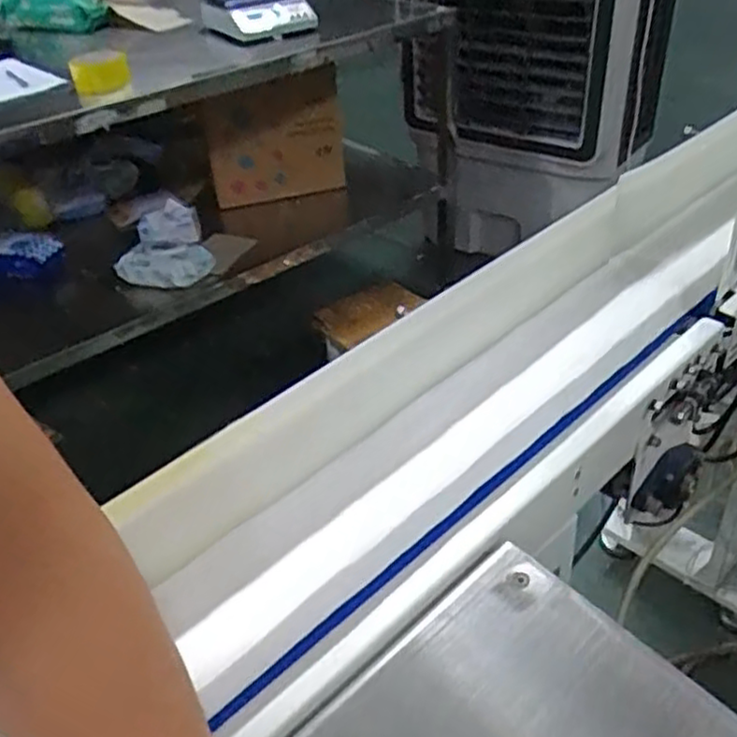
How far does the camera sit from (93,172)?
181.0cm

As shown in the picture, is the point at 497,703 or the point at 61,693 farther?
the point at 497,703

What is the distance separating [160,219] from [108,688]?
1.446m

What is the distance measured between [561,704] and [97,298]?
156.4 centimetres

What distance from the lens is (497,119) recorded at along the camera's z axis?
205.9 cm

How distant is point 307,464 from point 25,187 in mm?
1625

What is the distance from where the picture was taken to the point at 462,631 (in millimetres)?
472

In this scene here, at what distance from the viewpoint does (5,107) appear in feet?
4.461

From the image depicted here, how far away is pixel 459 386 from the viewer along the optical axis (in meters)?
0.609

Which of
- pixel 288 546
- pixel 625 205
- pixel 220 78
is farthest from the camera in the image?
pixel 220 78

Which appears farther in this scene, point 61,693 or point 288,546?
point 288,546

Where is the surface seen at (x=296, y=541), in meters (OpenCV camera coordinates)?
(-0.051, 0.123, 0.505)

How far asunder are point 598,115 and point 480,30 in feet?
1.234

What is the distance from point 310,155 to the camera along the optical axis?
1751mm

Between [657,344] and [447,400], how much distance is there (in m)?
0.228

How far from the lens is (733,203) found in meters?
0.808

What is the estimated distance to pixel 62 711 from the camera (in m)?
0.311

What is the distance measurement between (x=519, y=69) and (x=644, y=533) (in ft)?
4.218

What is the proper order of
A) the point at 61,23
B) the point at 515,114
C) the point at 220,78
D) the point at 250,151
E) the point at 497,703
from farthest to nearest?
the point at 515,114 → the point at 250,151 → the point at 61,23 → the point at 220,78 → the point at 497,703

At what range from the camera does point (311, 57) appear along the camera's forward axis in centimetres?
143.2

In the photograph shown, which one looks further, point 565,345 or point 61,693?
point 565,345

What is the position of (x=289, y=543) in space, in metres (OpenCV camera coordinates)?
(-0.056, 0.124, 0.503)

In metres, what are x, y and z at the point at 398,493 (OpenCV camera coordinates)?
(0.023, 0.094, 0.538)
